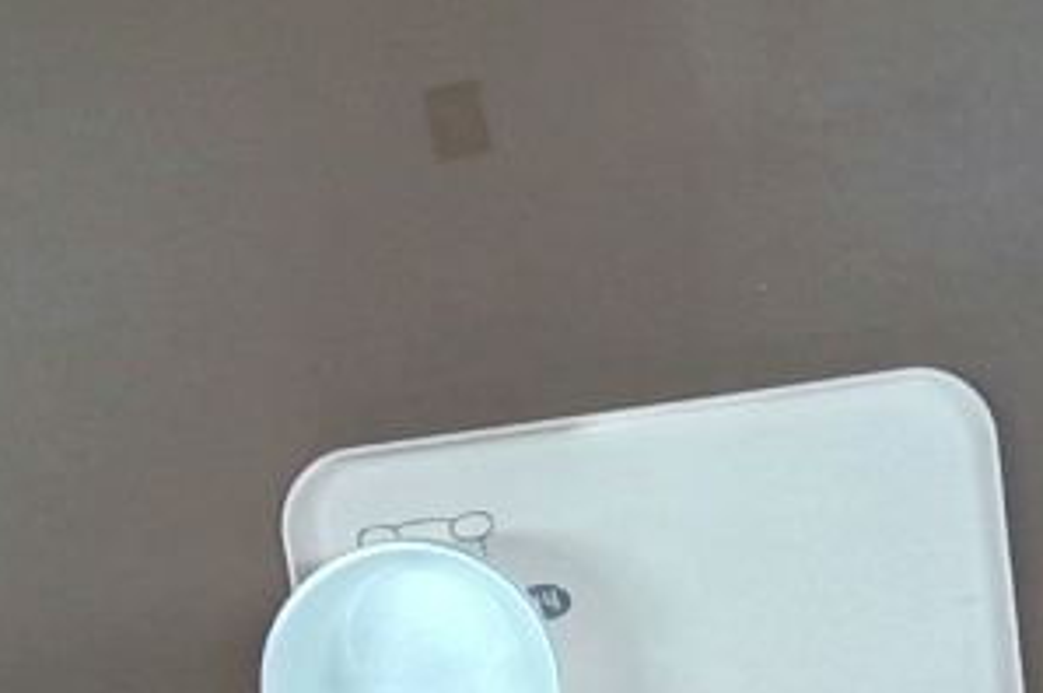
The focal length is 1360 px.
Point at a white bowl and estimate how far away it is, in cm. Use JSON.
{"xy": [407, 659], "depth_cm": 57.9}
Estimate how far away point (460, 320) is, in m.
0.575
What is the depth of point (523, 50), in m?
0.559
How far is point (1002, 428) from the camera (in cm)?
57.5
